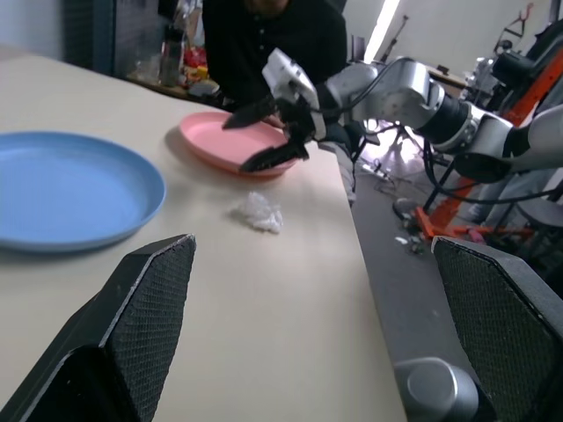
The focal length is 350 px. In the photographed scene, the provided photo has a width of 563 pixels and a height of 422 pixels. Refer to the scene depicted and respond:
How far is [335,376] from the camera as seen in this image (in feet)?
0.892

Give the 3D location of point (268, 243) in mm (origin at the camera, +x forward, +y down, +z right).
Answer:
(383, 36, -16)

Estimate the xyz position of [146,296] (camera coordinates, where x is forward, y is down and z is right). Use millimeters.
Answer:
(70, 17, -28)

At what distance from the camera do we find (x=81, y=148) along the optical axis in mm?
390

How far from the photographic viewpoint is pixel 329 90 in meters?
0.407

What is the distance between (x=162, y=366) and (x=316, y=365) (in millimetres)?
224

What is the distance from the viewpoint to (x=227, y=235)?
371 mm

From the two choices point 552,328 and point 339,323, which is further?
point 339,323

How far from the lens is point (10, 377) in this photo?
0.200 metres

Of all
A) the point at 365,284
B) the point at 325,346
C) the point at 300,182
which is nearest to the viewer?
the point at 325,346

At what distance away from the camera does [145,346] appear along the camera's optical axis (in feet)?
0.225

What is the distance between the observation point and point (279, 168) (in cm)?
50.0

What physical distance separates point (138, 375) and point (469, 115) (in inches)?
18.52

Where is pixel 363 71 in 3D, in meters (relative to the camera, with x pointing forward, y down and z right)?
(0.413, -0.169, 0.097)

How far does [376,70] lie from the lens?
1.352ft

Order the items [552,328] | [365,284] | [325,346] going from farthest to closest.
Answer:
[365,284], [325,346], [552,328]

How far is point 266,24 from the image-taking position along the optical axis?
35.63 inches

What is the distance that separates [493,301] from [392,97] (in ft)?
1.218

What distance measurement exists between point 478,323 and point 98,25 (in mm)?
1242

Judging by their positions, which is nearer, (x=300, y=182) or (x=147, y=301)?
(x=147, y=301)

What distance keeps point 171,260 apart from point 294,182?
1.466ft

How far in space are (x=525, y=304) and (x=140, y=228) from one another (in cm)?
30.7

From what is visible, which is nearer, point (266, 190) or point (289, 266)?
point (289, 266)
